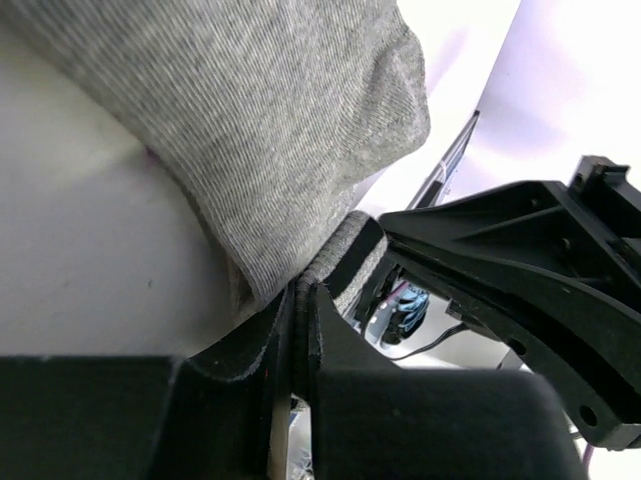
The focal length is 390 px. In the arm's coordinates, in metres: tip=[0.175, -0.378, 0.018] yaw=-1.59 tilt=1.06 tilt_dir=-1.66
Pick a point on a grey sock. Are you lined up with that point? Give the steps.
Grey sock: at (267, 104)
Where the gripper would land if lowered straight down: (278, 276)
Error right in the picture ≈ -0.002 m
Error up in the picture ≈ 0.080 m
Picture right, in the arm's axes = (cos(yaw), sin(yaw)) = (cos(-1.59), sin(-1.59)) = (-0.019, -1.000)
Picture up, in the arm's axes = (-sin(yaw), cos(yaw)) = (1.000, -0.019)
Move = error right × picture right + error up × picture up = -0.002 × (-0.019, -1.000) + 0.080 × (1.000, -0.019) = (0.080, 0.000) m
New position = tip + move = (0.175, -0.378) + (0.080, 0.000) = (0.255, -0.378) m
Distance to move = √(0.080² + 0.000²) = 0.080 m
Lined up (within 0.02 m)? 0.080 ≥ 0.02, so no
